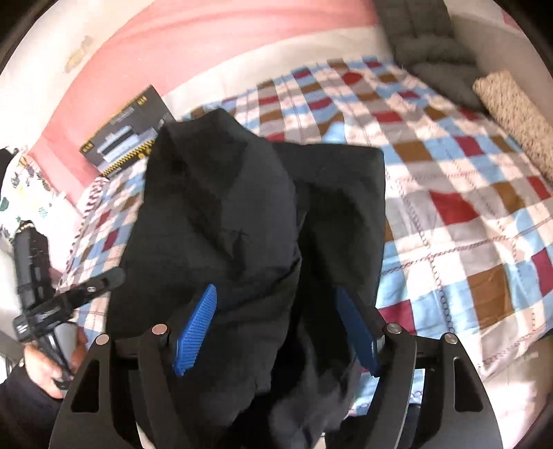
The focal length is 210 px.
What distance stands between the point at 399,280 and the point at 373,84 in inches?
23.92

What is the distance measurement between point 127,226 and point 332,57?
948mm

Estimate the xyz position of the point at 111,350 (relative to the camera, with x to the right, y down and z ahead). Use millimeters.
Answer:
(-60, 44, 52)

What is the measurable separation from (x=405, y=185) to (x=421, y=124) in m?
0.213

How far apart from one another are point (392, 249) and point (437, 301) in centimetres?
8.8

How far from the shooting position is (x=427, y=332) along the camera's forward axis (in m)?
0.163

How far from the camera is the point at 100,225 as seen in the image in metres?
0.561

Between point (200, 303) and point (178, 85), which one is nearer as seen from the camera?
point (200, 303)

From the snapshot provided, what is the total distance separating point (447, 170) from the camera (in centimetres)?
26.3

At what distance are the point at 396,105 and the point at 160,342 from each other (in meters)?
0.626

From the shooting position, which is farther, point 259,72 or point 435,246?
point 259,72

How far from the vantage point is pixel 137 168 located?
0.692 metres

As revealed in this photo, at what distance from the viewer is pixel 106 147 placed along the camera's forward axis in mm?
644

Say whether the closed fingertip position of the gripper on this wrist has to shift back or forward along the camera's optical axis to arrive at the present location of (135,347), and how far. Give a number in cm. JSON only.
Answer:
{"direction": "back", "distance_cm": 6.9}

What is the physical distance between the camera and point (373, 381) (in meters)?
0.153

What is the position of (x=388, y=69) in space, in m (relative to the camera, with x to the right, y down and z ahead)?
(0.437, -0.614, 0.543)

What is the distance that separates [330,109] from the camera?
47.5cm

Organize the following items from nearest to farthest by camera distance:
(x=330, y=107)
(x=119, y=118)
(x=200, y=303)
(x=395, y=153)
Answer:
(x=200, y=303)
(x=395, y=153)
(x=330, y=107)
(x=119, y=118)

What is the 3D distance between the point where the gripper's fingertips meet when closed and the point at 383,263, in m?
0.162

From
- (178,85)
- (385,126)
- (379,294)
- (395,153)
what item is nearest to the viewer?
(379,294)

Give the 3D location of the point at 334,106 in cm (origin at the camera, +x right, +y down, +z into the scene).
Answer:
(15.6, -32.1, 46.8)

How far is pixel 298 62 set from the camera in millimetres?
652

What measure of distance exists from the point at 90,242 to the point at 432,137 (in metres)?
0.996

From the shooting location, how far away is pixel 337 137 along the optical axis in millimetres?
382

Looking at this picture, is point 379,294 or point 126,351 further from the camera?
point 379,294

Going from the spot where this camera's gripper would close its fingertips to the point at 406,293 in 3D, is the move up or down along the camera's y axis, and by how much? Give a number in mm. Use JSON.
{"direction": "down", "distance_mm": 34}

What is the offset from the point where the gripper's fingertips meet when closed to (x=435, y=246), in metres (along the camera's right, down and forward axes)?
(0.202, -0.017, 0.082)
